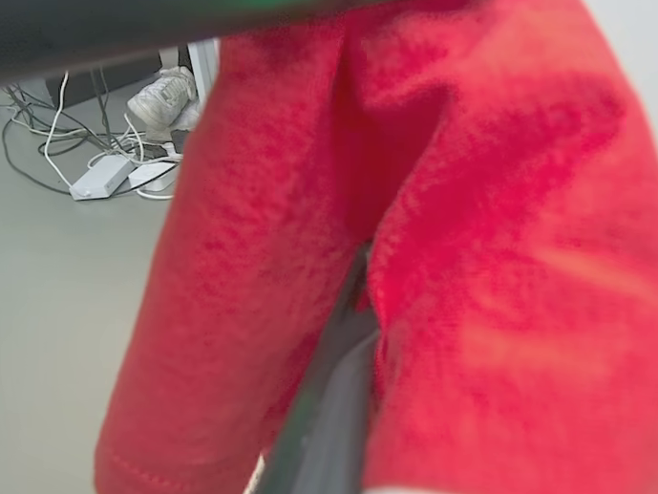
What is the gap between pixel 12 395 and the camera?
2.420 feet

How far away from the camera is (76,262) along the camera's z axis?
0.991 m

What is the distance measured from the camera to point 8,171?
4.447ft

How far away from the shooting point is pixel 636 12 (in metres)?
0.432

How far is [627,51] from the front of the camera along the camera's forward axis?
0.454m

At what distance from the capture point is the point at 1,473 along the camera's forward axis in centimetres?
63.9

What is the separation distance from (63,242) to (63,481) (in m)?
0.577

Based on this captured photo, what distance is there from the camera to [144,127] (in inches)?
52.21

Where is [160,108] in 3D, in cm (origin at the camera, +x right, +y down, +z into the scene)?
(-43.7, -36.5, 127.8)

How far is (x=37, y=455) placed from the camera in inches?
25.80

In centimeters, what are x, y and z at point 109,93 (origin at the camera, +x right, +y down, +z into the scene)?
(-77.8, -55.0, 174.9)

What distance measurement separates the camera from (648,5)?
0.422 m

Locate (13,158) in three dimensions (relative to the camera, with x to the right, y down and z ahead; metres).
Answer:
(-0.891, -0.255, 1.426)
